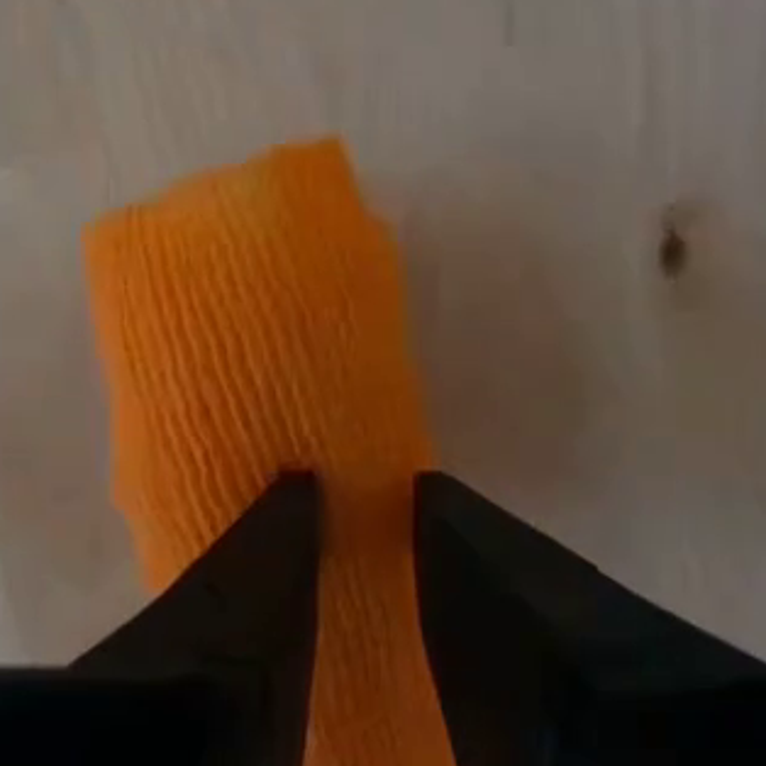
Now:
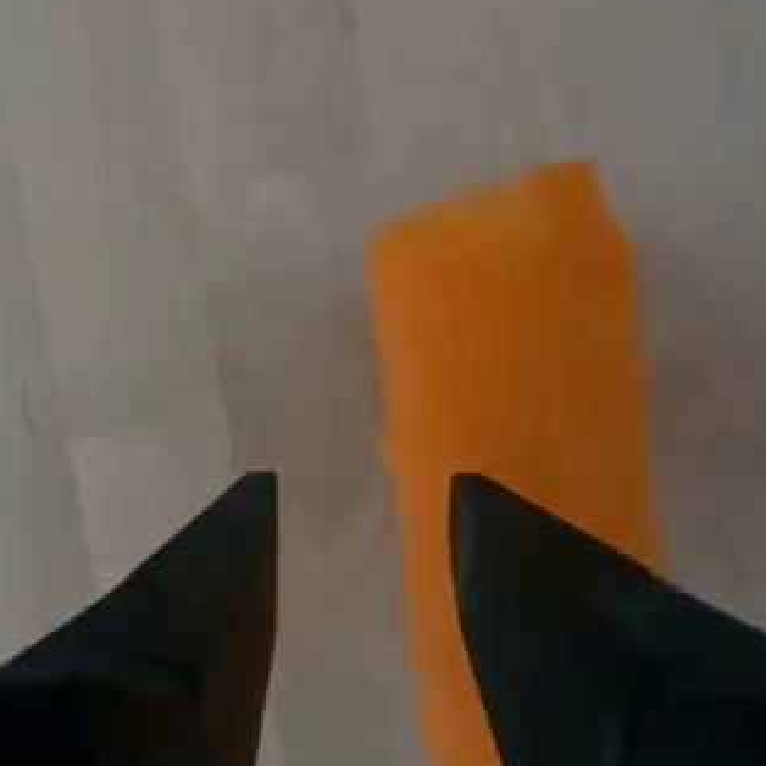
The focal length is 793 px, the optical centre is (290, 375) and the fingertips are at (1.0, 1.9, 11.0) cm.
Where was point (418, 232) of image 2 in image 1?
[125, 234]
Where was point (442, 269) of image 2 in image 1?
[162, 274]
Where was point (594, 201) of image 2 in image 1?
[342, 184]
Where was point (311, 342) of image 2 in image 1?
[45, 360]
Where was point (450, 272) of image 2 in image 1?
[170, 277]
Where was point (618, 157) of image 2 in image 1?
[381, 130]
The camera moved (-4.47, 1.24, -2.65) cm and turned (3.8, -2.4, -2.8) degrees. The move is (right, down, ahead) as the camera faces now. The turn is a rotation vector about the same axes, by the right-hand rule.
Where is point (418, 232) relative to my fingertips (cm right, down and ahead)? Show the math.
In image 1: (125, 234)
Lens distortion: small
Without the rotation = (125, 234) rotated by (-3.8, 2.4, 2.8) degrees = (166, 282)
Disparity in x = 166 − 418 = -252 px
Pixels from centre = 166 − 290 = -124 px
Depth = (focal length × move right − pixels from centre × move ahead) / disparity = (793 × (-4.47) − (-124) × (-2.65)) / (-252) = (-3544.71 − 328.6) / (-252) = -3873.31 / (-252) = 15.4 cm
Right of the camera = (x − centre x) × depth / focal length = (418 − 290) × 15.4 / 793 = 2.5 cm
Down from the camera = (y − centre y) × depth / focal length = (232 − 375) × 15.4 / 793 = -2.8 cm
Offset = (right, down, depth) − fingertips = (2.5, -2.8, 15.4) − (1.0, 1.9, 11.0) = (1.5, -4.7, 4.4) cm
Between the fingers? no
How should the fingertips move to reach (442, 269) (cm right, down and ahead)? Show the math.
In image 1: (162, 274)
Lens distortion: small
Without the rotation = (162, 274) rotated by (-3.8, 2.4, 2.8) degrees = (200, 322)
Disparity in x = 200 − 442 = -242 px
Pixels from centre = 200 − 290 = -90 px
Depth = (focal length × move right − pixels from centre × move ahead) / disparity = (793 × (-4.47) − (-90) × (-2.65)) / (-242) = (-3544.71 − 238.5) / (-242) = -3783.21 / (-242) = 15.6 cm
Right of the camera = (x − centre x) × depth / focal length = (442 − 290) × 15.6 / 793 = 3.0 cm
Down from the camera = (y − centre y) × depth / focal length = (269 − 375) × 15.6 / 793 = -2.1 cm
Offset = (right, down, depth) − fingertips = (3.0, -2.1, 15.6) − (1.0, 1.9, 11.0) = (2.0, -4.0, 4.6) cm
Between the fingers? no
